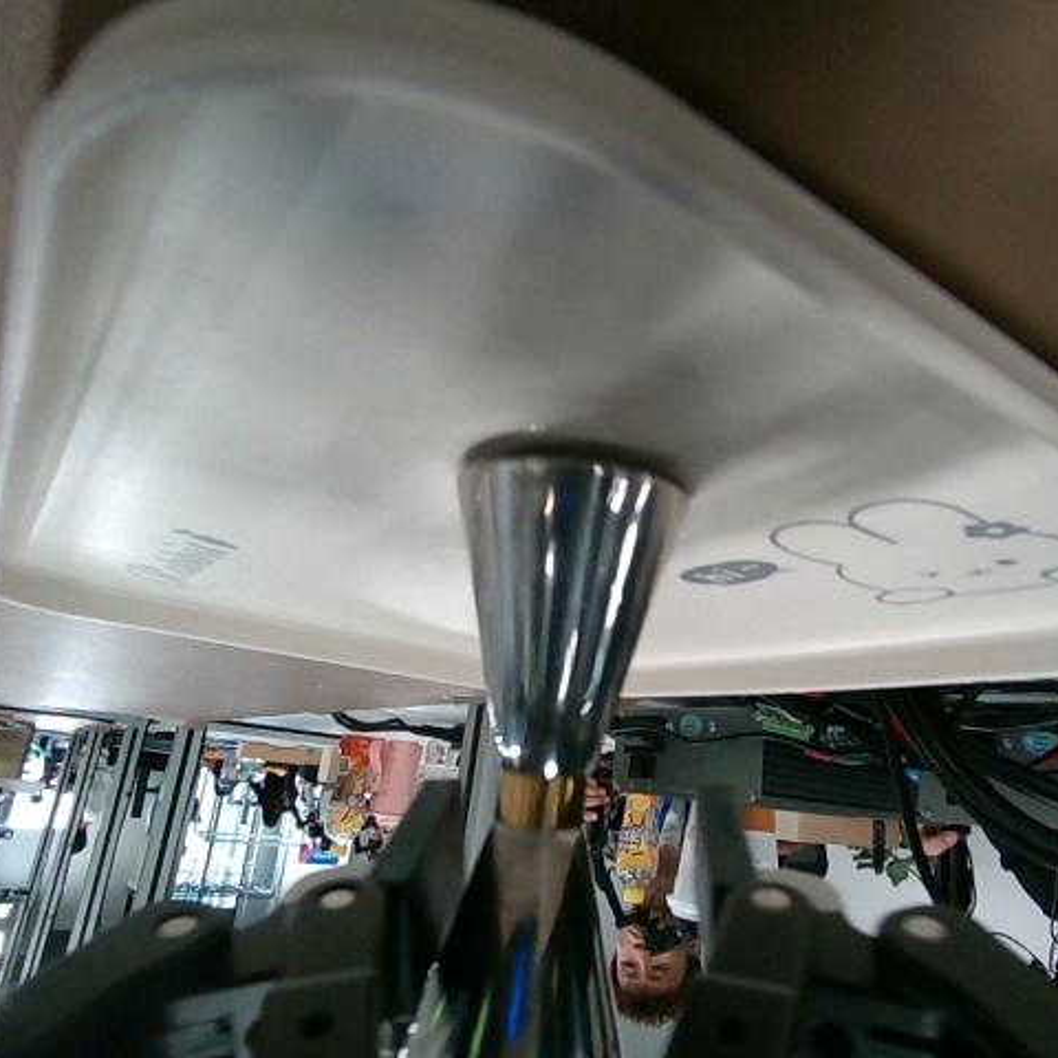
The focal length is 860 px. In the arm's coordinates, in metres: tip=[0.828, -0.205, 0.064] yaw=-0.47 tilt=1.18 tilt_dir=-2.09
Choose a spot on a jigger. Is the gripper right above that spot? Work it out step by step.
Jigger: at (569, 527)
Spot straight below the gripper: (604, 547)
Error right in the image ≈ -0.003 m
Error up in the image ≈ 0.050 m
Image right, in the arm's axes = (cos(yaw), sin(yaw)) = (cos(-0.47), sin(-0.47)) = (0.892, -0.453)
Image up, in the arm's axes = (-sin(yaw), cos(yaw)) = (0.453, 0.892)
Move = error right × image right + error up × image up = -0.003 × (0.892, -0.453) + 0.050 × (0.453, 0.892) = (0.020, 0.046) m
Goal = tip + move = (0.828, -0.205) + (0.020, 0.046) = (0.848, -0.159) m
Length of the move = √(0.020² + 0.046²) = 0.050 m
Lined up (within 0.02 m)? 0.050 ≥ 0.02, so no
